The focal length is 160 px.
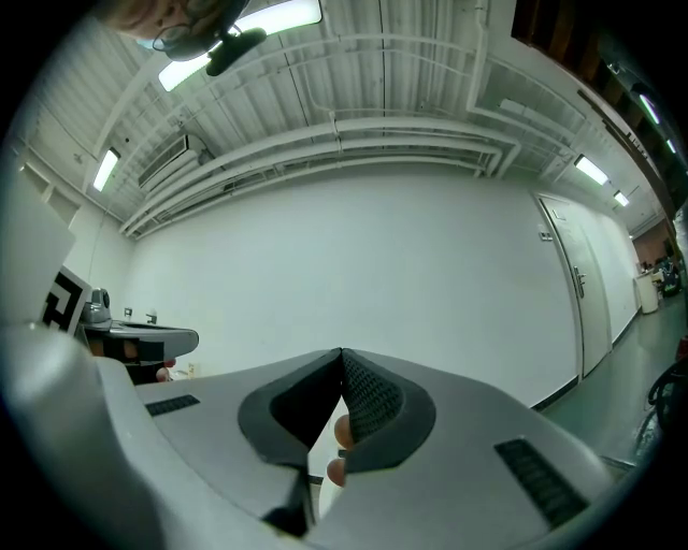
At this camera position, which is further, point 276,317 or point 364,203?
point 364,203

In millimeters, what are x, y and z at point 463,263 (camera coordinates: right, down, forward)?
(840, -47, 974)

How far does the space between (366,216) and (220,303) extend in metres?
1.395

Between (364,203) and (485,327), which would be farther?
(364,203)

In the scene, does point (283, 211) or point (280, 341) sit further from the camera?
point (283, 211)

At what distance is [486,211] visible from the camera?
108.0cm

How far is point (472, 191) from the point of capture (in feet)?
3.824

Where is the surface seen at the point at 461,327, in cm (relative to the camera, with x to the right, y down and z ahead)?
(73.5, 35.1, 84.2)

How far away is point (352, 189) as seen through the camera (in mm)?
1344

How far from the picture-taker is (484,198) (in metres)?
1.126

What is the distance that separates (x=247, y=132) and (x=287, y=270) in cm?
140.4

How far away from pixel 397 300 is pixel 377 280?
6.83 inches

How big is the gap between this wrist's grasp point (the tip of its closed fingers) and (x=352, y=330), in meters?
0.900

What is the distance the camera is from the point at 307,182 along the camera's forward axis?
1.472 metres

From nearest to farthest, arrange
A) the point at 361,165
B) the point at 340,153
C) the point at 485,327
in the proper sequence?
the point at 485,327 → the point at 340,153 → the point at 361,165

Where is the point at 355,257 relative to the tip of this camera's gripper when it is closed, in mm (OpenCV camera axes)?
(93, -144, 1008)

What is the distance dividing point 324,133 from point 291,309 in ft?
4.361

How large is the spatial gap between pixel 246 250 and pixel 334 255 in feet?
2.642

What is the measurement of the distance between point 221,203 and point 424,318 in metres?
2.379

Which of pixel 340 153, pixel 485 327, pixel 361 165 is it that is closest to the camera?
pixel 485 327

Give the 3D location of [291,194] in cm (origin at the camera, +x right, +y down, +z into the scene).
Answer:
(-49.0, -72.8, 144.4)

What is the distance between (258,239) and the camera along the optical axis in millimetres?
1322

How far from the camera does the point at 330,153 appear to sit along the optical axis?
1292 mm

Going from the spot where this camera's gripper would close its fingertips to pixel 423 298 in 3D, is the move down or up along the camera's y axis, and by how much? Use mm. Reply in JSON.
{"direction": "down", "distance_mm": 120}

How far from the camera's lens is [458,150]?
3.903ft

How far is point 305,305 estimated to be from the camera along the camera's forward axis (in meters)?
1.050

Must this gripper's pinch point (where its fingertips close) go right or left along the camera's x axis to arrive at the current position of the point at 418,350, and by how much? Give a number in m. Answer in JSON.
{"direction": "right", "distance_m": 0.451}
